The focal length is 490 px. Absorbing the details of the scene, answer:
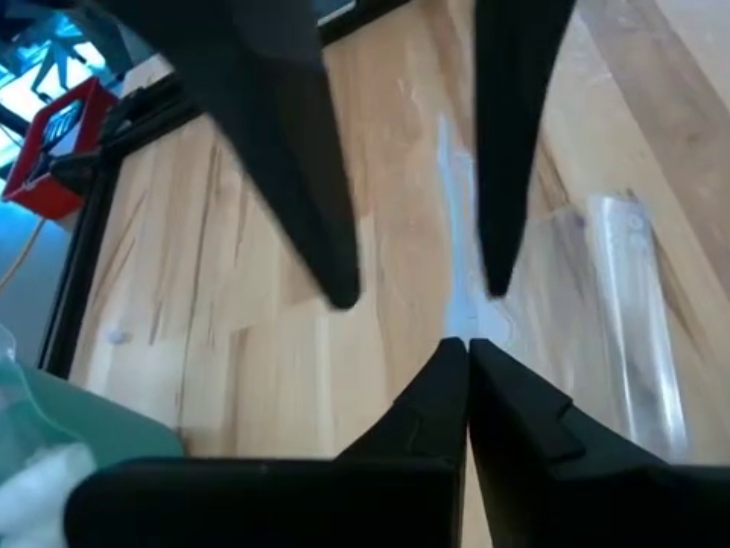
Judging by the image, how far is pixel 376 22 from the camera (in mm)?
471

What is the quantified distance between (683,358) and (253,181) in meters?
0.215

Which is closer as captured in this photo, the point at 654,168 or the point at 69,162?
the point at 654,168

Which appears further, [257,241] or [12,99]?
[12,99]

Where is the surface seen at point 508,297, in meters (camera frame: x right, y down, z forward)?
(0.083, 0.014, 0.276)

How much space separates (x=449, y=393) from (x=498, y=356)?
0.020 m

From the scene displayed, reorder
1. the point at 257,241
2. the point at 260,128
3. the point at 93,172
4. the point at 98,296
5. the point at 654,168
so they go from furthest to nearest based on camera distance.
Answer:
the point at 93,172, the point at 98,296, the point at 257,241, the point at 654,168, the point at 260,128

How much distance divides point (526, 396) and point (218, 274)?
0.373m

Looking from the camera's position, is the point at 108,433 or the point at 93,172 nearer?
the point at 108,433

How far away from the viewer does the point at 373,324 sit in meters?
0.315

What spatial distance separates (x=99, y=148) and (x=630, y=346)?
592 mm

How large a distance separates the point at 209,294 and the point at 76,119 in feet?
7.482

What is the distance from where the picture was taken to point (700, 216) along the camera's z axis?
24.0 centimetres

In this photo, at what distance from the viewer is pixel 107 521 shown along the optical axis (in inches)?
1.49

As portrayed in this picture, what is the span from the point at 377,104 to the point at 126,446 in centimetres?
30.8

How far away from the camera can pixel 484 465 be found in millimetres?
83

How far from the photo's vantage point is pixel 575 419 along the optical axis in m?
0.065

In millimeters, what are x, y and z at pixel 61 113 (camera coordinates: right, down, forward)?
(-1397, -742, 2393)

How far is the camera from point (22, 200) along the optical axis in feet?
7.255

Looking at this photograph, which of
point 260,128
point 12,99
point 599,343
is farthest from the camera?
point 12,99

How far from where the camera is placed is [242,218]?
43.5 cm

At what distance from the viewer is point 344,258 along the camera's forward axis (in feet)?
0.341

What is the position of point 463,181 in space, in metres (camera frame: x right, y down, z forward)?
(0.067, -0.062, 0.331)
